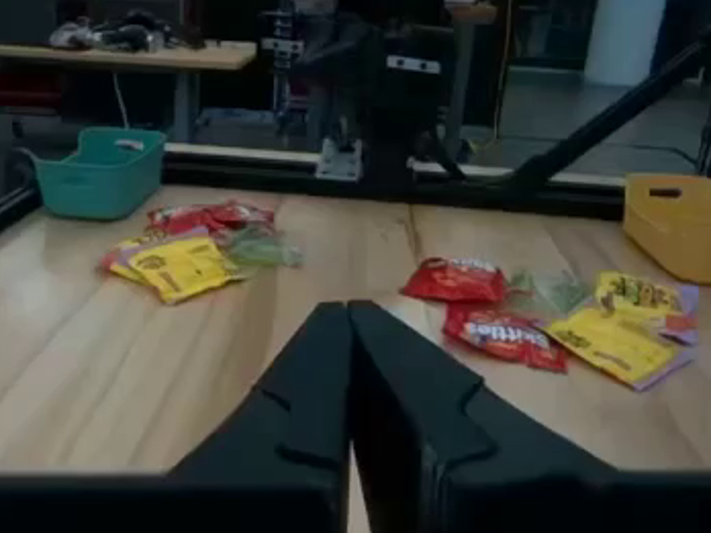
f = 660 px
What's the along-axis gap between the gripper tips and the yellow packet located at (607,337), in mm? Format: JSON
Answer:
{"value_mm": 313}
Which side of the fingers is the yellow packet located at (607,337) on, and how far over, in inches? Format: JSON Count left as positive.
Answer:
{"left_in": -8.7}
